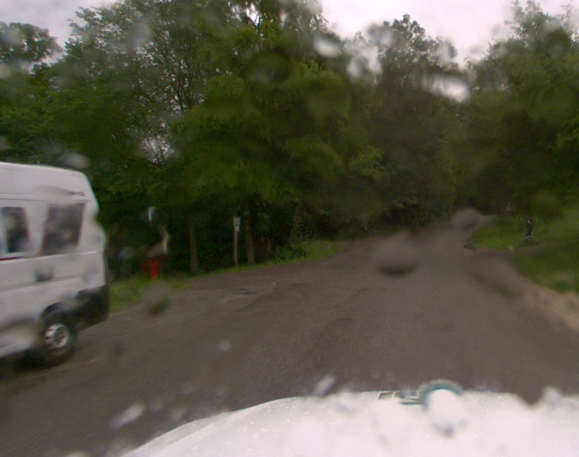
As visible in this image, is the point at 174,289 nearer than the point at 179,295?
No

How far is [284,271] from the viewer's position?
628 inches

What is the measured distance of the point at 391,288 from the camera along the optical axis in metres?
9.85

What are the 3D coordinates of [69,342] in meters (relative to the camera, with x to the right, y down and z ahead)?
(-2.58, 1.38, 6.84)

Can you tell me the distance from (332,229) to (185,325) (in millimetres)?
29625

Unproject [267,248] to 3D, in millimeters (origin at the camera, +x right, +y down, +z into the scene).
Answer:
(-879, 1030, 26152)

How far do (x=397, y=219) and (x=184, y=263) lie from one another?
23.0 metres

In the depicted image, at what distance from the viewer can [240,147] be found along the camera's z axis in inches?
847

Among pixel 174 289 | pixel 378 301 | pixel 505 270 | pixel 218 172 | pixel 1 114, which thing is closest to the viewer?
pixel 378 301

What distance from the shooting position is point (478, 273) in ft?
38.6

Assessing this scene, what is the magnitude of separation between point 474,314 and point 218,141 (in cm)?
1505

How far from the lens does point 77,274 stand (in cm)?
705

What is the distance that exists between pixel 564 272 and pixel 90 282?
9141 millimetres

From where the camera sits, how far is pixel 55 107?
22.4 m

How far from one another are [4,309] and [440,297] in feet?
20.1

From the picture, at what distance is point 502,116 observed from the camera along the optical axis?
10969 mm

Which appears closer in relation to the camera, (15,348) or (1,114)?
(15,348)

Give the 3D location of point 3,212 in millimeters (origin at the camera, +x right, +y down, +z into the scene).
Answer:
(-2958, -190, 6114)

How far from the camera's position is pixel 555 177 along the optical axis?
10802 millimetres

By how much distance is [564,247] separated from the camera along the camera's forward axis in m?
13.6

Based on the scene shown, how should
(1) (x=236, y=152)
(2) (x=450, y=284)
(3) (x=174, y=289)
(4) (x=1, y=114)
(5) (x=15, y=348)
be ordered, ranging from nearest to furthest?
(5) (x=15, y=348) < (2) (x=450, y=284) < (3) (x=174, y=289) < (1) (x=236, y=152) < (4) (x=1, y=114)

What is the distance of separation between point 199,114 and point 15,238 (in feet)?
45.3

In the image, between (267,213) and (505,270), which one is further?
(267,213)
